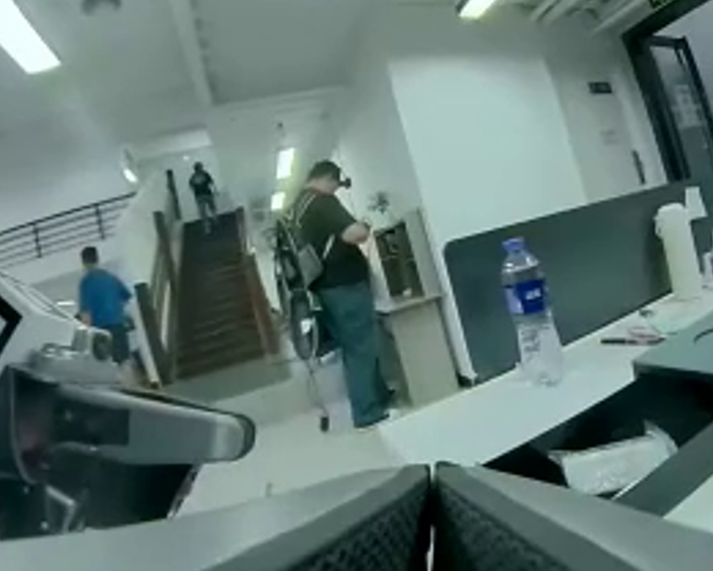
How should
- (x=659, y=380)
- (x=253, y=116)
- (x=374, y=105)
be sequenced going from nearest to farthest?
(x=659, y=380) → (x=374, y=105) → (x=253, y=116)

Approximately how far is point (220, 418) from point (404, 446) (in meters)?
0.390

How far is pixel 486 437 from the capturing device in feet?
1.634

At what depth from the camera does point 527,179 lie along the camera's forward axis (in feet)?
9.418

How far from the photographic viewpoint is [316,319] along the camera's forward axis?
9.209 ft

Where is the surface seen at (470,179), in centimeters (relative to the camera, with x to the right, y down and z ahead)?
(78.7, -74.2, 276.0)

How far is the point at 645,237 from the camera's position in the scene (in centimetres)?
75.9

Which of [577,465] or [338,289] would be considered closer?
[577,465]

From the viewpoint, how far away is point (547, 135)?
2.916 m

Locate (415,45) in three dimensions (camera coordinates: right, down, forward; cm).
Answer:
(37.7, -172.3, 267.2)

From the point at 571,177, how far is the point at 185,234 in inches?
141.10

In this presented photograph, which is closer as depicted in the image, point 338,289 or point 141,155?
point 338,289

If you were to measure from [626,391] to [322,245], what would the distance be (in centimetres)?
224.4

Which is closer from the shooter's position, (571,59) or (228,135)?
(571,59)

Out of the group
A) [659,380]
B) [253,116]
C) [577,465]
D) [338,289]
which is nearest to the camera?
[577,465]

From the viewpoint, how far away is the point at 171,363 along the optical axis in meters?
4.026

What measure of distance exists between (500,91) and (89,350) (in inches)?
127.29

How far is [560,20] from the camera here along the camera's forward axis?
9.791 ft

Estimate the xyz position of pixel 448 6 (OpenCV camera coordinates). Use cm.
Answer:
(64.0, -214.1, 272.3)

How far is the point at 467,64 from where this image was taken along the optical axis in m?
2.752

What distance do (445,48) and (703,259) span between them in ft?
8.486

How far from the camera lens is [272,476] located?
2.186 meters

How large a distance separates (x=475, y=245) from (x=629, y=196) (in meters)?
0.412
